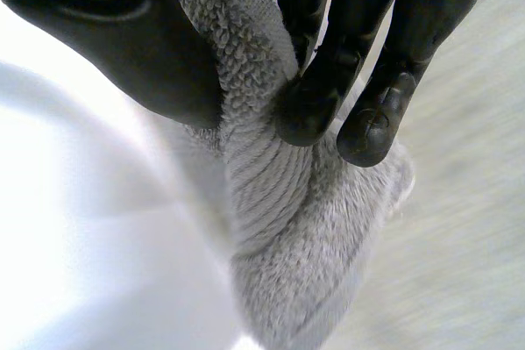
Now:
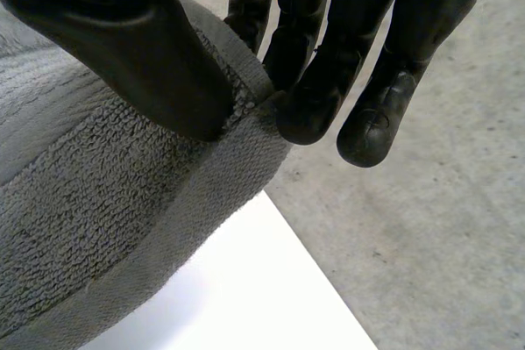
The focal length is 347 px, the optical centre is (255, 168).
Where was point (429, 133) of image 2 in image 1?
[451, 255]
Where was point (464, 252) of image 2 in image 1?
out of view
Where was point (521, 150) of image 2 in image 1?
out of view
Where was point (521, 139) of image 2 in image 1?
out of view
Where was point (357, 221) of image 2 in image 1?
out of view
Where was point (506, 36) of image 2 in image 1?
out of view
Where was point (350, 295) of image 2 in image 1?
out of view
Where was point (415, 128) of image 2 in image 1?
[434, 248]
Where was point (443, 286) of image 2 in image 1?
out of view
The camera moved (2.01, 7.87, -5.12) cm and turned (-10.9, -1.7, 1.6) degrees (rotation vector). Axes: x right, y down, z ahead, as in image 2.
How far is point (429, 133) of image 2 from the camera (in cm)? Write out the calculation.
In image 1: (451, 255)
Lens distortion: small
With the camera's turn undone = (451, 255) rotated by (10.9, 1.7, -1.6) degrees = (461, 183)
Shift in y = 183 - 133 = 50 px
Pixels from centre = 183 - 168 = 15 px
Depth = (focal length * move down - pixels from centre * move ahead) / shift = (347 * 7.87 - 15 * (-5.12)) / 50 = (2730.89 - (-76.8)) / 50 = 2807.69 / 50 = 56.2 cm
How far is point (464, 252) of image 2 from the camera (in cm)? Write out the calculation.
In image 1: out of view, so can't triangulate
Estimated depth: about 55.3 cm
